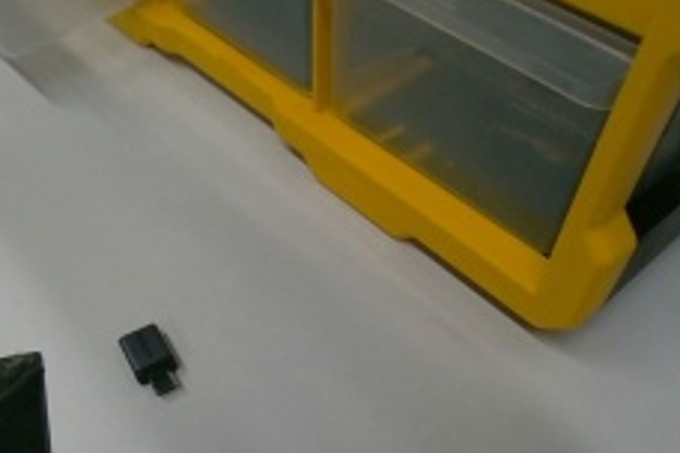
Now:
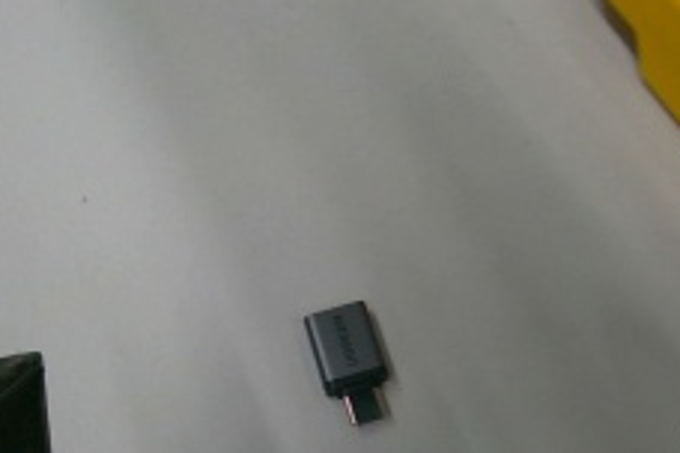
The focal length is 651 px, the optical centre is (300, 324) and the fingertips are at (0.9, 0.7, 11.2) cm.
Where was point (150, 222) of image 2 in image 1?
[10, 311]
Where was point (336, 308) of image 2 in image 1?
[137, 330]
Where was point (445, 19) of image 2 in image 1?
[192, 166]
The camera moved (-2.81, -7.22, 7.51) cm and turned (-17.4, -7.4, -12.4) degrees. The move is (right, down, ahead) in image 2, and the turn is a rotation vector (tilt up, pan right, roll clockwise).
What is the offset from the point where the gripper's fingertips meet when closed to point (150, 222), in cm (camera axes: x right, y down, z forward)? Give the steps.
In image 1: (10, 311)
Lens distortion: small
Without the rotation = (10, 311) rotated by (17.4, 7.4, 12.4) degrees = (121, 57)
Shift in y = 57 - 222 = -165 px
Pixels from centre = 57 - 324 = -267 px
Depth = (focal length * move down - pixels from centre * move ahead) / shift = (651 * (-7.22) - (-267) * 7.51) / (-165) = (-4700.22 - (-2005.17)) / (-165) = -2695.05 / (-165) = 16.3 cm
Right of the camera = (x - centre x) * depth / focal length = (150 - 300) * 16.3 / 651 = -3.8 cm
Down from the camera = (y - centre y) * depth / focal length = (222 - 324) * 16.3 / 651 = -2.6 cm
Offset = (right, down, depth) - fingertips = (-3.8, -2.6, 16.3) - (0.9, 0.7, 11.2) = (-4.7, -3.3, 5.1) cm
Would closing now pinch that exact spot? no
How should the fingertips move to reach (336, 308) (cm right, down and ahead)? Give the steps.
In image 1: (137, 330)
Lens distortion: small
Without the rotation = (137, 330) rotated by (17.4, 7.4, 12.4) degrees = (242, 102)
Shift in y = 102 - 308 = -206 px
Pixels from centre = 102 - 324 = -222 px
Depth = (focal length * move down - pixels from centre * move ahead) / shift = (651 * (-7.22) - (-222) * 7.51) / (-206) = (-4700.22 - (-1667.22)) / (-206) = -3033 / (-206) = 14.7 cm
Right of the camera = (x - centre x) * depth / focal length = (336 - 300) * 14.7 / 651 = 0.8 cm
Down from the camera = (y - centre y) * depth / focal length = (308 - 324) * 14.7 / 651 = -0.4 cm
Offset = (right, down, depth) - fingertips = (0.8, -0.4, 14.7) - (0.9, 0.7, 11.2) = (-0.1, -1.1, 3.5) cm
Would closing now pinch that exact spot? no
